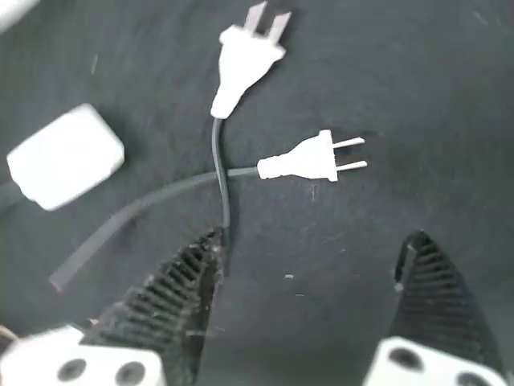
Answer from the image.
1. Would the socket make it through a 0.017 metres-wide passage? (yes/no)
no
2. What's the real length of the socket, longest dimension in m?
approximately 0.054 metres
